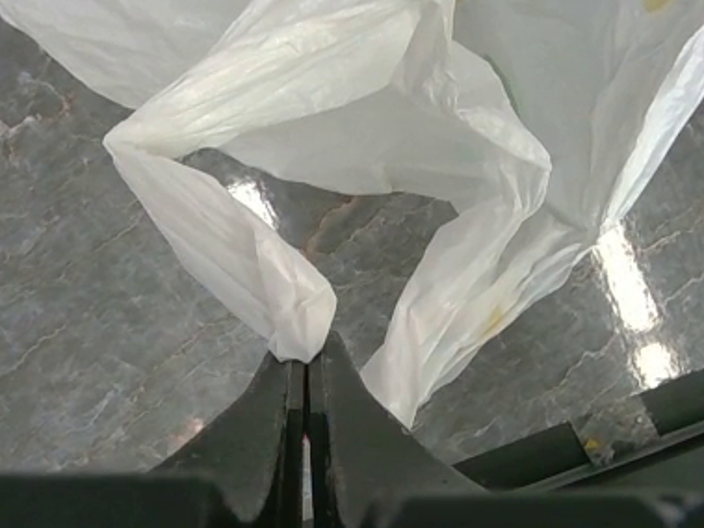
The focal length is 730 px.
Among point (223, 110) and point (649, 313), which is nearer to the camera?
point (223, 110)

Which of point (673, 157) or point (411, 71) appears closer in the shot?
point (411, 71)

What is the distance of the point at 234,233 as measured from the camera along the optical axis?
12.8 centimetres

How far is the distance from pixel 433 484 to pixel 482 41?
0.235 metres

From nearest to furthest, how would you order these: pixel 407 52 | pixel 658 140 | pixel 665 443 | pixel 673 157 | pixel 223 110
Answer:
1. pixel 223 110
2. pixel 407 52
3. pixel 658 140
4. pixel 673 157
5. pixel 665 443

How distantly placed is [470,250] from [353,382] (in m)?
0.071

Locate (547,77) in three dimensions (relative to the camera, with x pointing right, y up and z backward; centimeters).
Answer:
(7.0, 6.7, -26.5)

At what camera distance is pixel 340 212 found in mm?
334

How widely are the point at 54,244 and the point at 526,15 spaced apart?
0.228 m

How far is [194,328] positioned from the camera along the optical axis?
0.340 m

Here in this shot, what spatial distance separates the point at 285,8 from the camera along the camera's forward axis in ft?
0.504

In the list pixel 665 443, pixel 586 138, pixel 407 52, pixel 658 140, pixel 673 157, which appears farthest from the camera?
pixel 665 443

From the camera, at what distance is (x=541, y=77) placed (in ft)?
0.875

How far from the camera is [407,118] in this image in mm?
185

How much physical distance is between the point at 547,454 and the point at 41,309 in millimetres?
255

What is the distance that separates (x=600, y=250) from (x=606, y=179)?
0.423 ft

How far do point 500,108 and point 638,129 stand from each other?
0.052 meters

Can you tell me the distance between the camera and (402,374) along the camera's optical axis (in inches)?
6.47

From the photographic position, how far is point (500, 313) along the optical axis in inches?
7.46

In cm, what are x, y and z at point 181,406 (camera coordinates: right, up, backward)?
(-8.2, -6.8, -34.5)

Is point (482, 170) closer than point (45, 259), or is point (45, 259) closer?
point (482, 170)

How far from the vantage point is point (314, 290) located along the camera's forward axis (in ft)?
0.422

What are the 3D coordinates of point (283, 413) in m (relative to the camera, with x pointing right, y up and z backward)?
(-0.009, -0.020, -0.100)
